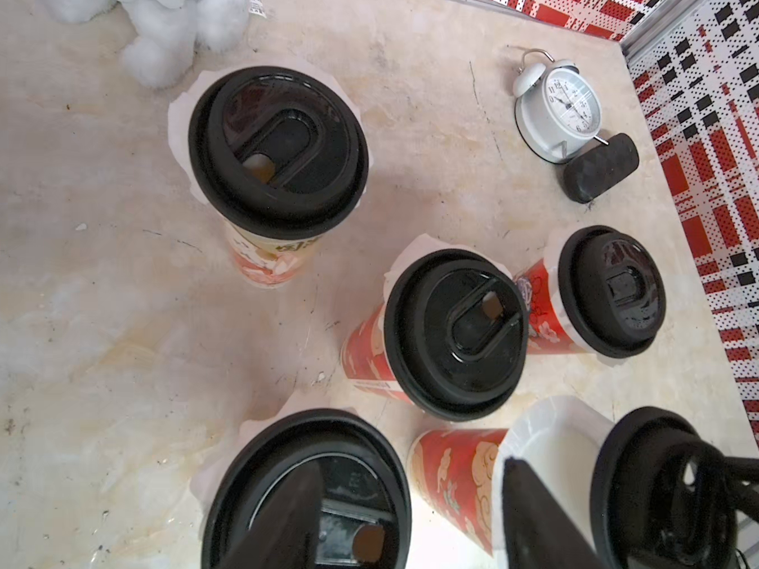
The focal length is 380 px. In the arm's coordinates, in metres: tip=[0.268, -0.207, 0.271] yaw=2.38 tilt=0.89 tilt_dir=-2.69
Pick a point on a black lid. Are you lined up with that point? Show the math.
Black lid: pixel (278, 144)
Going straight down, the gripper lands at: (338, 453)
Gap right in the image ~ -0.039 m
Gap up in the image ~ 0.132 m
Image right, in the arm's axes = (cos(yaw), sin(yaw)) = (cos(2.38), sin(2.38)) = (-0.724, 0.690)
Image up, in the arm's axes = (-sin(yaw), cos(yaw)) = (-0.690, -0.724)
Move = gap right * image right + gap up * image up = -0.039 * (-0.724, 0.690) + 0.132 * (-0.690, -0.724) = (-0.063, -0.122) m
New position = tip + move = (0.268, -0.207) + (-0.063, -0.122) = (0.205, -0.329) m
Distance to move = sqrt((-0.063)**2 + (-0.122)**2) = 0.137 m
Lined up (within 0.02 m)? 0.137 >= 0.02, so no
